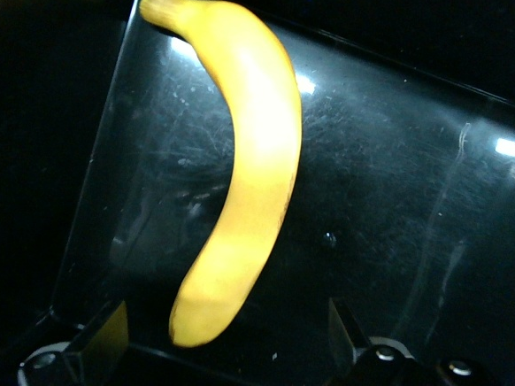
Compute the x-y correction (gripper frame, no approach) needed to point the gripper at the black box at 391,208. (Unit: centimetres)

9.4 cm to the right, 4.0 cm up.

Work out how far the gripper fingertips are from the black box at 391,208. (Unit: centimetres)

11.1 cm.

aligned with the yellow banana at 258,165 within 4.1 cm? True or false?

False.

